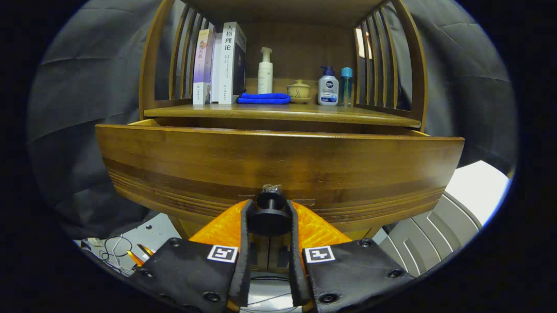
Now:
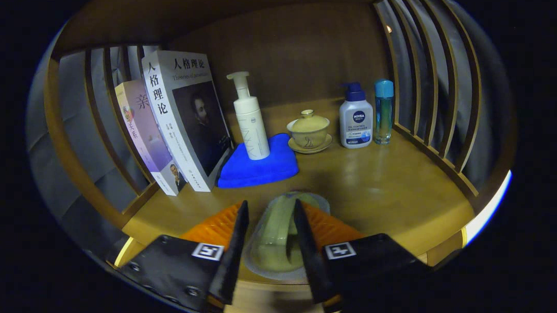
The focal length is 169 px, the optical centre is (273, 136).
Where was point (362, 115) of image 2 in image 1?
[331, 84]
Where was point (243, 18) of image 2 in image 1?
[274, 25]
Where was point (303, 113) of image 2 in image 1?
[296, 81]
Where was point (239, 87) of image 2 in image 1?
[265, 56]
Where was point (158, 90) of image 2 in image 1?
[229, 39]
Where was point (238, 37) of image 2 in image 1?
[267, 35]
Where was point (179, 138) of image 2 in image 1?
[229, 64]
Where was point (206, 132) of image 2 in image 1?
[238, 74]
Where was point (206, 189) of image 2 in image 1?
[229, 102]
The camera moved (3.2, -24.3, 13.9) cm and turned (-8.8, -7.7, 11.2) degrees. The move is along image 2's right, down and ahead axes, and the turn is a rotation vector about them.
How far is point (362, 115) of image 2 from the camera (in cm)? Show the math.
Match in image 1: (331, 84)
Lens distortion: too large to triangulate
Depth ≈ 26.7 cm
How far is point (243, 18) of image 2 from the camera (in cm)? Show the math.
Match in image 1: (274, 25)
Lens distortion: too large to triangulate
Depth ≈ 28.6 cm
